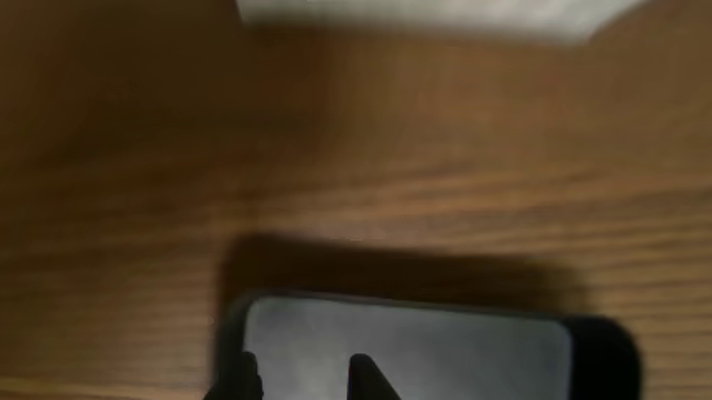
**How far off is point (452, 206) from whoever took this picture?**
Somewhere near 282 mm.

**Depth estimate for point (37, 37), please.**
About 259 mm from the camera.

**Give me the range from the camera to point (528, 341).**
About 283 mm.

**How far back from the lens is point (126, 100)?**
Looks like 264 mm.

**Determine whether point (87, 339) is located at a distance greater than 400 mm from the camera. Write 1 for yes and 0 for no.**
0

